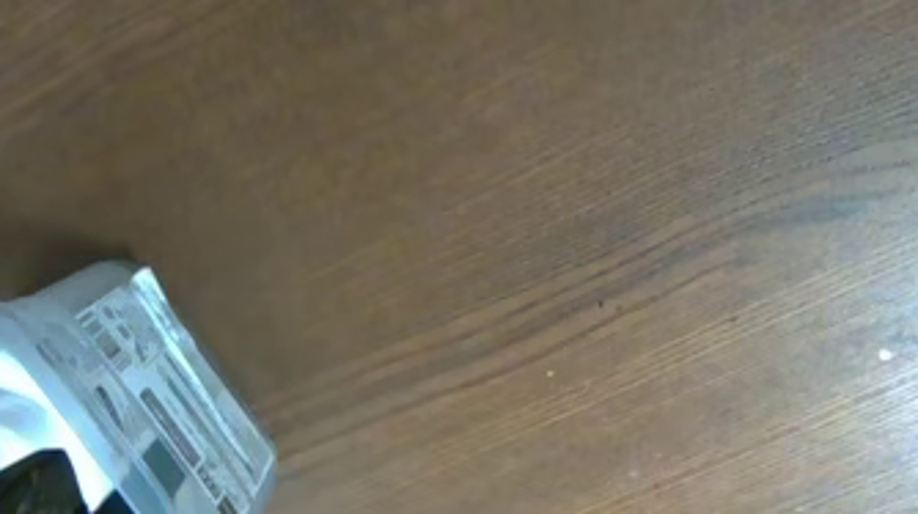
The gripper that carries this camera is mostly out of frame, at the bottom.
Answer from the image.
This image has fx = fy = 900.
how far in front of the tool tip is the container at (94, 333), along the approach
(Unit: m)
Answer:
About 0.163 meters.
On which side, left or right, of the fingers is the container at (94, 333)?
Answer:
I'd say left.
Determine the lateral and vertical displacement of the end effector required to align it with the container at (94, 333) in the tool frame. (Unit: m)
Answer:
Shift 0.133 meters to the left and 0.092 meters down.
